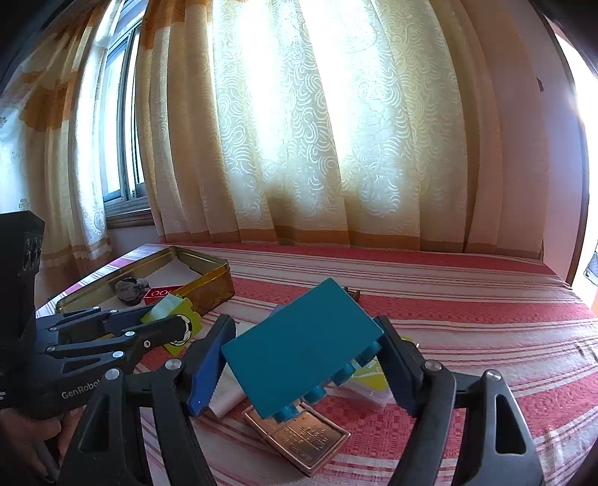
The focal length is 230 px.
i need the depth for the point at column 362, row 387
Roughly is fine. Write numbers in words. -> One hundred fifty-four millimetres
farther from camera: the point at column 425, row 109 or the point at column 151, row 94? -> The point at column 151, row 94
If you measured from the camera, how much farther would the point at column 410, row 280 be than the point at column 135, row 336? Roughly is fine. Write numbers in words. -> Two hundred thirty millimetres
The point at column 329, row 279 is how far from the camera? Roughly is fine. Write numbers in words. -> One hundred ten millimetres
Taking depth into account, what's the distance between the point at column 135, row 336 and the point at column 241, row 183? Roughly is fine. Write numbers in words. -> Four hundred fourteen millimetres
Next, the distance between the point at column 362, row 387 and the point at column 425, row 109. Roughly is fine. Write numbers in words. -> Four hundred seventy millimetres
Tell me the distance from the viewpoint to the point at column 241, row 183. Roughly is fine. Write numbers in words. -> Four hundred sixty-seven millimetres
